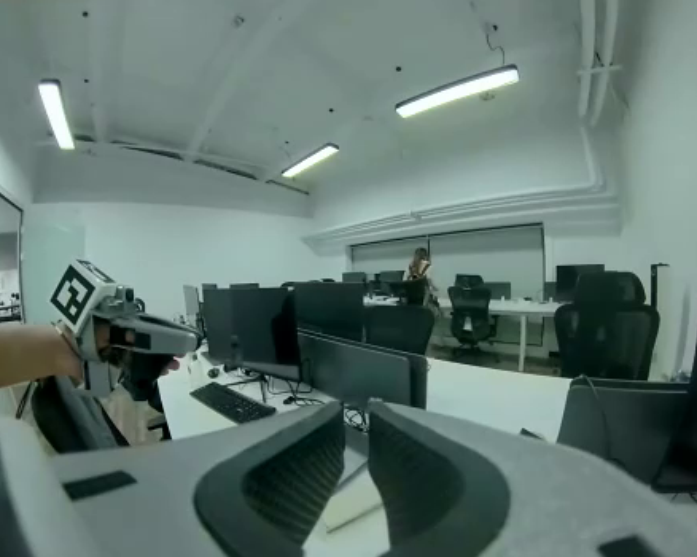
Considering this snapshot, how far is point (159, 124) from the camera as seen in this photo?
9.039 ft

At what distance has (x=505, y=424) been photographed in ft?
2.050

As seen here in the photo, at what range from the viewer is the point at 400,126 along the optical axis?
3.250 meters

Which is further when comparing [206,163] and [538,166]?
[206,163]

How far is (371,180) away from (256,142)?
7.156 ft

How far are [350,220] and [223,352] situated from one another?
13.696 ft

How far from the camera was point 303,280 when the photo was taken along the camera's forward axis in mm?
5384

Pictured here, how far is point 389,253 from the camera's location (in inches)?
183.45

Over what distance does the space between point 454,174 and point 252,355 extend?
3.690 metres

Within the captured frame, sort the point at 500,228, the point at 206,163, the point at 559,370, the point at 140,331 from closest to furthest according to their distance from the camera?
the point at 140,331 → the point at 559,370 → the point at 500,228 → the point at 206,163

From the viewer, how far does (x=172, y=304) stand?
353.2 cm

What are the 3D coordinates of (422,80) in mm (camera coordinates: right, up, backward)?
(853, 2329, -2306)

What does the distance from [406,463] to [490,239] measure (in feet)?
12.961

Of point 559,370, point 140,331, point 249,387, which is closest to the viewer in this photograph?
point 140,331

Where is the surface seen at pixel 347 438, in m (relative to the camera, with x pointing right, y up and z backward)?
(-0.004, -0.484, -0.644)

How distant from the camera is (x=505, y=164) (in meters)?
2.841

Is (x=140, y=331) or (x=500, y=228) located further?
(x=500, y=228)

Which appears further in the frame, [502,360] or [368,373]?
[502,360]

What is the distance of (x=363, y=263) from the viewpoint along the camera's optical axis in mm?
5129

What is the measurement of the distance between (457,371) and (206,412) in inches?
45.37

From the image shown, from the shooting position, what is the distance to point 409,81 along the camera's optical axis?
235.7 cm

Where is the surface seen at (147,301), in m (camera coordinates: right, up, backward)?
(-3.266, -0.349, -3.240)

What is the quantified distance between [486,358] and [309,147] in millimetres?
4381
